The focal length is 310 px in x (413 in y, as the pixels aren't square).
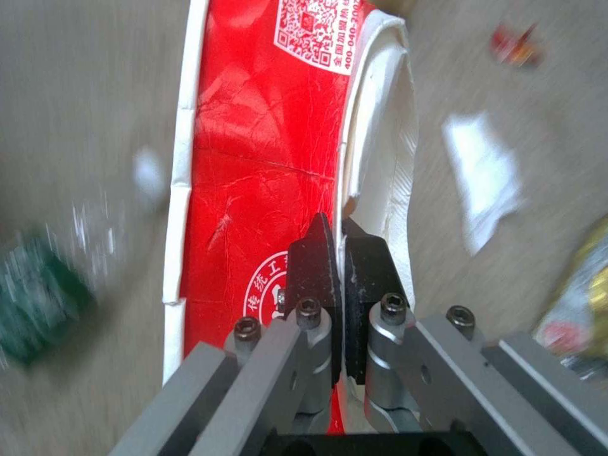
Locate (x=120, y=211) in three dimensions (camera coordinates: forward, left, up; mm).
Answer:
(336, 202, 14)

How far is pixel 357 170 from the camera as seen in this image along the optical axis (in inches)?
5.17

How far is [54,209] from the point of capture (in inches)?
12.85

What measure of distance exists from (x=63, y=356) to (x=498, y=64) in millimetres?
599

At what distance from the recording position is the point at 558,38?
0.448 metres

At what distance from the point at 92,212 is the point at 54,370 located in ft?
0.438

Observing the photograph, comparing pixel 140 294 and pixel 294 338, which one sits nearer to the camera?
pixel 294 338

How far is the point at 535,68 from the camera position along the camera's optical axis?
16.62 inches

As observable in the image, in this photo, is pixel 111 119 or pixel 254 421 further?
pixel 111 119

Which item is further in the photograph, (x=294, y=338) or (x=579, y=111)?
(x=579, y=111)

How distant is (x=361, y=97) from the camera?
13.3cm

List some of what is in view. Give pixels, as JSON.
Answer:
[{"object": "carton", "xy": [254, 159]}]

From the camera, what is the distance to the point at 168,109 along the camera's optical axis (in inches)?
14.92

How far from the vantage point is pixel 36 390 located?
1.062ft

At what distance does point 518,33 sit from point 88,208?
0.591m

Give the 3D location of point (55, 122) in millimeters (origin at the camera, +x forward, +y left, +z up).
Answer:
(361, 295, 94)

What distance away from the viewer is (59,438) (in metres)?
0.319

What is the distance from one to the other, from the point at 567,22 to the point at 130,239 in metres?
0.649
